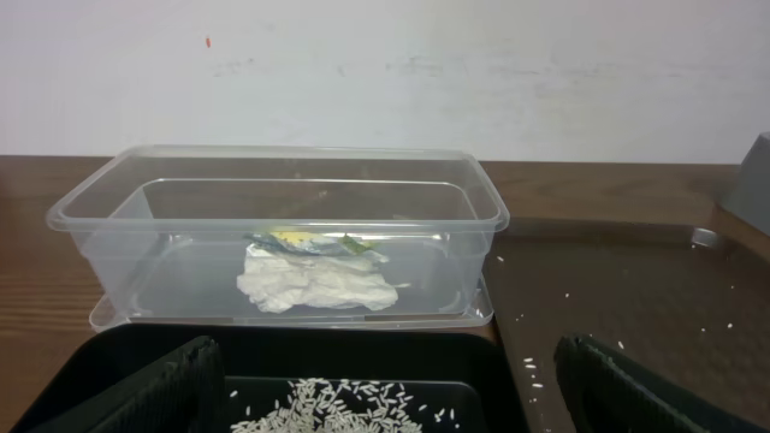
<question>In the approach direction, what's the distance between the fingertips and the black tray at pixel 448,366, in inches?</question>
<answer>~5.1 in</answer>
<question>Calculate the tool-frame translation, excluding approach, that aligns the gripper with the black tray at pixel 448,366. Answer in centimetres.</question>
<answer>4.3 cm to the right, 14.3 cm down</answer>
